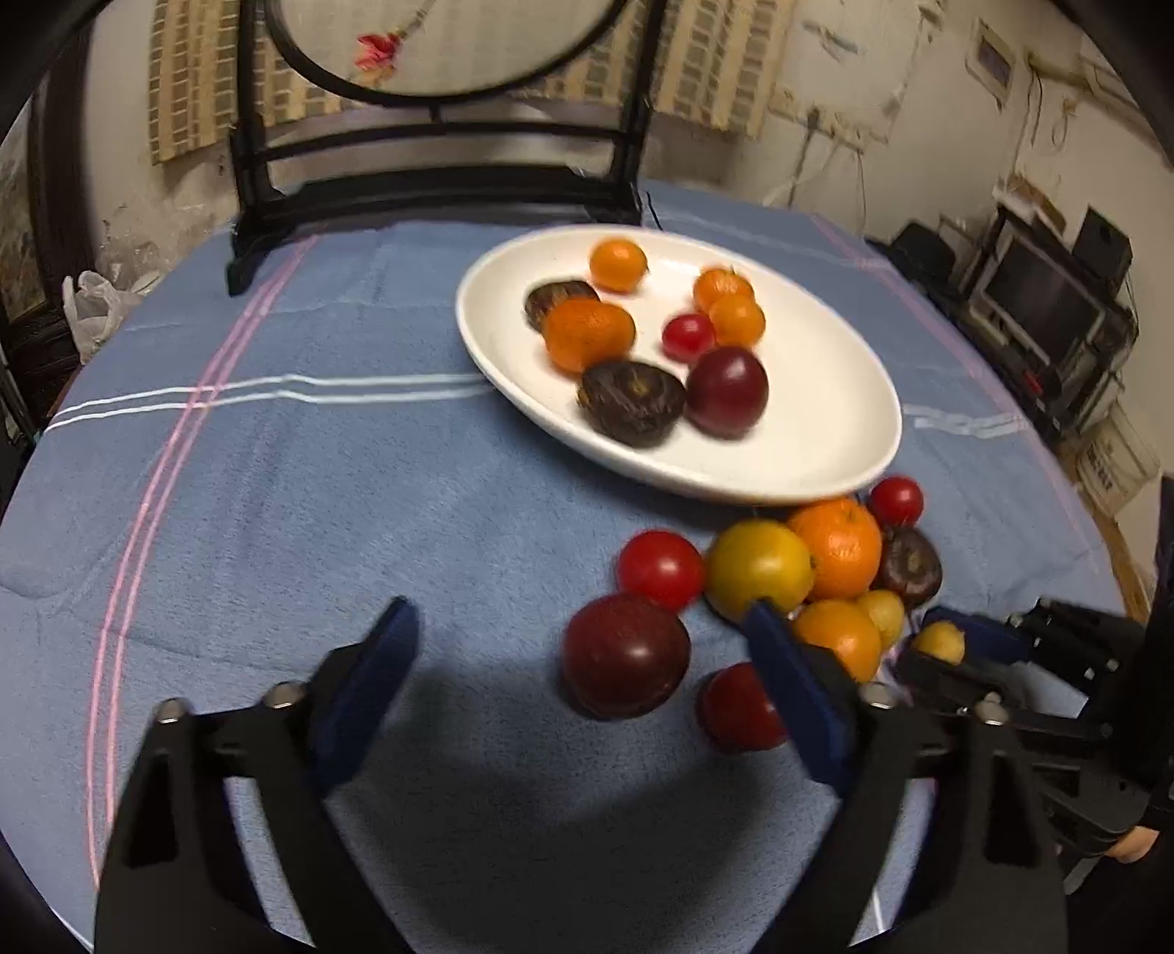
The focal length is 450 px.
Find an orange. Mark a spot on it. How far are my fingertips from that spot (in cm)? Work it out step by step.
Where the fingertips would meet: at (579, 600), depth ≈ 13.1 cm
Orange: at (585, 332), depth ≈ 20.0 cm
Ahead = object depth - fingertip depth = 20.0 - 13.1 = 6.9 cm
Right of the fingertips ≈ 0.3 cm
Down from the fingertips ≈ -10.4 cm
Total distance = √(ahead² + right² + down²) = √(6.9² + 0.3² + (-10.4)²) = 12.5 cm
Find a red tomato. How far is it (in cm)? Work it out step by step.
Location: (658, 564)
Edge pixels: (621, 550), (703, 585)
Span in the image = √((703 - 621)² + (585 - 550)²) = 89 px
Actual span ≈ 3.0 cm
Depth = focal length × actual span / span in the image = 450 × 3.0 / 89 = 15.2 cm
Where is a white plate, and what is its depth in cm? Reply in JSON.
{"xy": [825, 435], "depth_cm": 22.4}
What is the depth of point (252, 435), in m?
0.177
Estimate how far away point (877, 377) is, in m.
0.234
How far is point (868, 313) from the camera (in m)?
0.380
